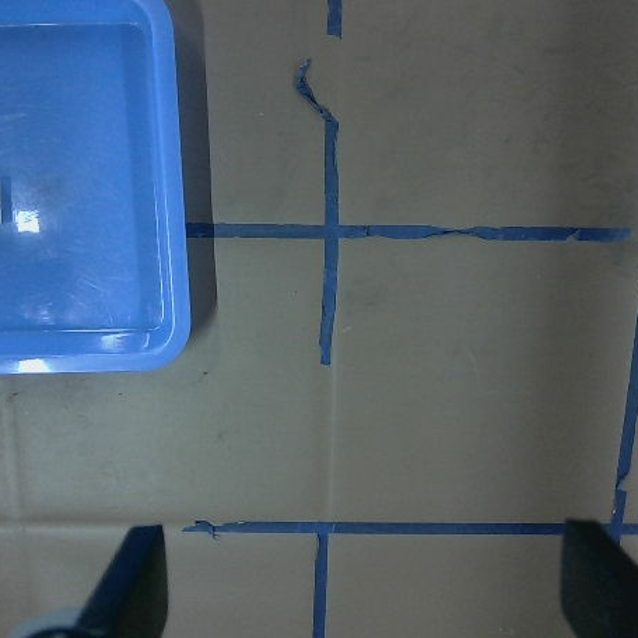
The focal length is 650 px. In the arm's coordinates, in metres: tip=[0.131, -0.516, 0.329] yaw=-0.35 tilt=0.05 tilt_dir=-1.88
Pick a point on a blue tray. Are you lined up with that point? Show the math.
Blue tray: at (174, 178)
Where the gripper would land: (328, 316)
Gap right in the picture ~ -0.102 m
Gap up in the picture ~ 0.102 m
Picture right, in the arm's axes = (cos(yaw), sin(yaw)) = (cos(-0.35), sin(-0.35)) = (0.939, -0.343)
Picture up, in the arm's axes = (-sin(yaw), cos(yaw)) = (0.343, 0.939)
Move = gap right * picture right + gap up * picture up = -0.102 * (0.939, -0.343) + 0.102 * (0.343, 0.939) = (-0.061, 0.131) m
Target = tip + move = (0.131, -0.516) + (-0.061, 0.131) = (0.070, -0.385) m
Distance to move = sqrt((-0.061)**2 + 0.131**2) = 0.145 m
Lined up (within 0.02 m)? 0.145 >= 0.02, so no
